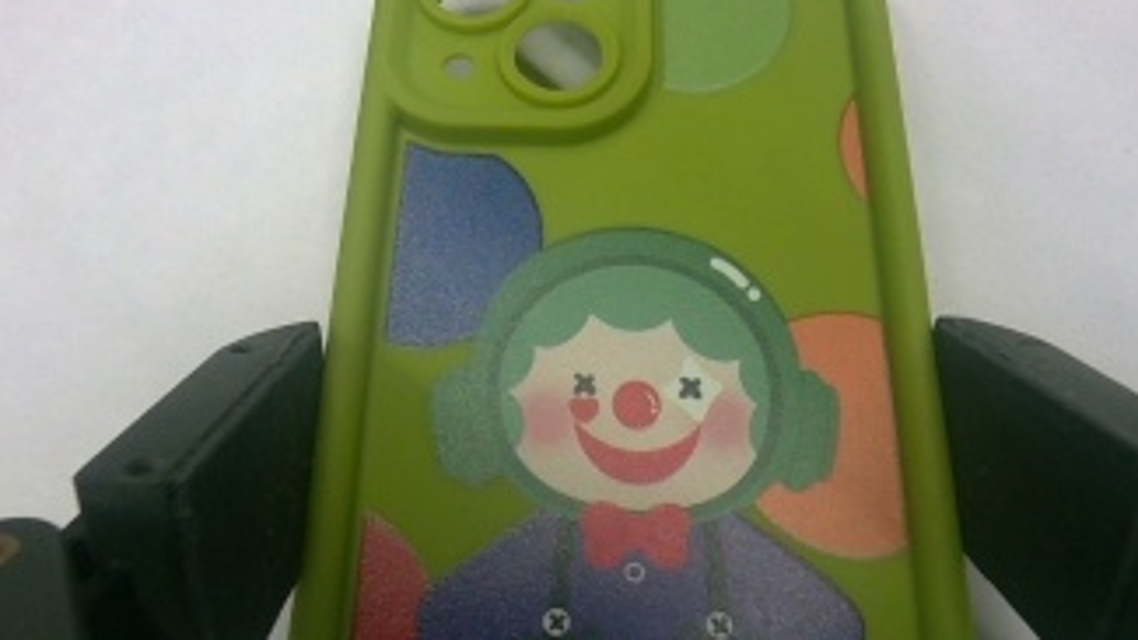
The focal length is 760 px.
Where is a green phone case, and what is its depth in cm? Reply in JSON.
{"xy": [635, 603], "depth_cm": 7.8}
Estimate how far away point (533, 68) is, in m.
0.10
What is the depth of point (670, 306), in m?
0.09
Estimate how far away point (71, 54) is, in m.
0.13
